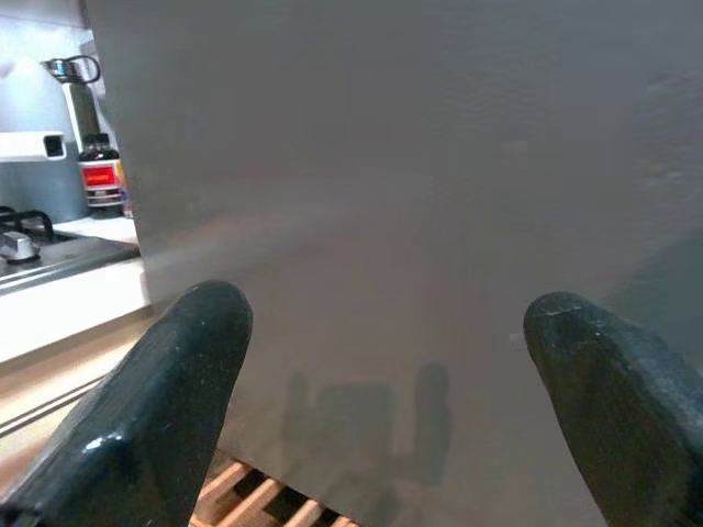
> Can you tell how far the spot at (646,213) is from the camera in millimeters? A rough figure will do. Format: JSON
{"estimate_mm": 167}
> Which is the more distant of the red-labelled bottle at (101,175) and the spot at (461,31)? Format: JSON
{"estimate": "red-labelled bottle at (101,175)"}
> Depth reading at the spot at (580,155) in millimeters? A rough figure will do. Format: JSON
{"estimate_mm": 174}
> Tell me the distance from the viewpoint to the spot at (379,355). Measure in millimeters. A rough figure will do. Format: JSON
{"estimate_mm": 268}
